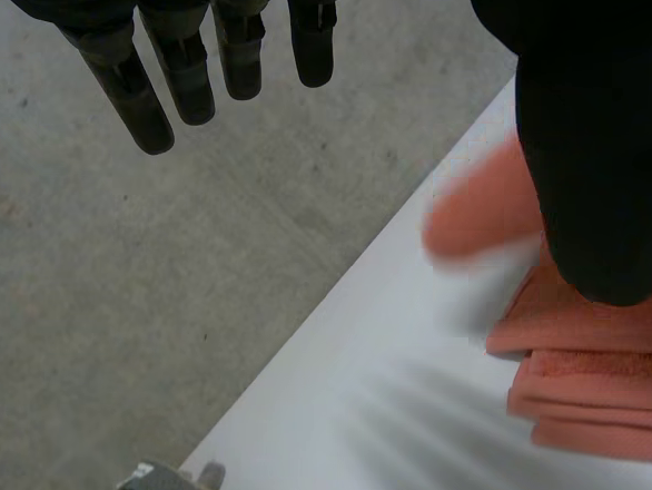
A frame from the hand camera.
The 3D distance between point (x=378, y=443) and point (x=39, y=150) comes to 561 millimeters.
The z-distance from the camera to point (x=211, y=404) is 647 millimeters.
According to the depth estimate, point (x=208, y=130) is 654 millimeters from the camera.
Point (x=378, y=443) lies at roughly 341 millimeters from the camera.
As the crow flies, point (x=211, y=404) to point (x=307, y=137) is 439 millimeters.
